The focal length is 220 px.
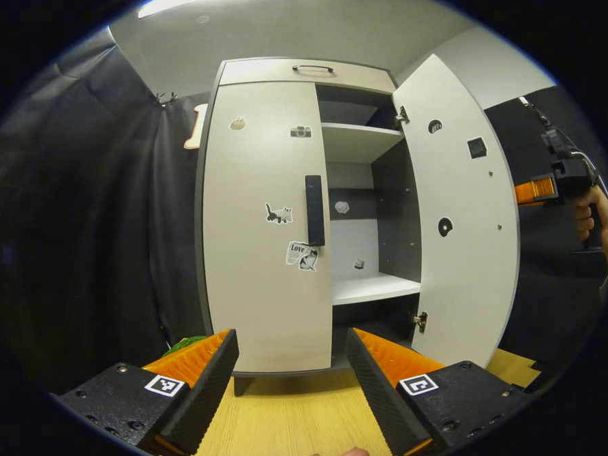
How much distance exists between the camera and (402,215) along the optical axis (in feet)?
1.90

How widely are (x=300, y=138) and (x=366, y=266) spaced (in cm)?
54.5

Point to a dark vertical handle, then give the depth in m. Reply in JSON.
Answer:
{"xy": [315, 210], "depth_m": 0.387}

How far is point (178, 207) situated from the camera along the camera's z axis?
0.80m

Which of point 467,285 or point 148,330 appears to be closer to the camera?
point 467,285

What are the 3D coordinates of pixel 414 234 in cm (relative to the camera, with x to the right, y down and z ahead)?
(29.2, 1.6, 52.2)

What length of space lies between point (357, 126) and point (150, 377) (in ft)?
1.98

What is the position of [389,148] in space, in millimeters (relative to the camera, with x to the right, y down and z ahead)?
(268, -280, 602)

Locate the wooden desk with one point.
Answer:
[292, 418]

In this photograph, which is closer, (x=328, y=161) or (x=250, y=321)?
(x=250, y=321)

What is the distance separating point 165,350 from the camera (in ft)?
2.25

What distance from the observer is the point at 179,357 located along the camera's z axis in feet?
0.28

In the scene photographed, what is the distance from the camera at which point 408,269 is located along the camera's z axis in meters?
0.55

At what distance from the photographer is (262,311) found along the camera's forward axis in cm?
40.0

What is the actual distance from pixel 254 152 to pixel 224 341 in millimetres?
397

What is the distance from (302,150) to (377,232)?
0.47m

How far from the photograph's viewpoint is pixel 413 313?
488mm

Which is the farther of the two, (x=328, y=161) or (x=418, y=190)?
(x=328, y=161)

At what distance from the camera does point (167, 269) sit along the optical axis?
2.528ft
